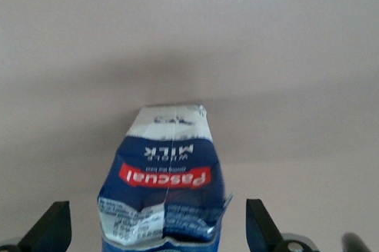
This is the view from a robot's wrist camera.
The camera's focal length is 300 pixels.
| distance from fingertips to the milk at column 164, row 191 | 1.3 cm |
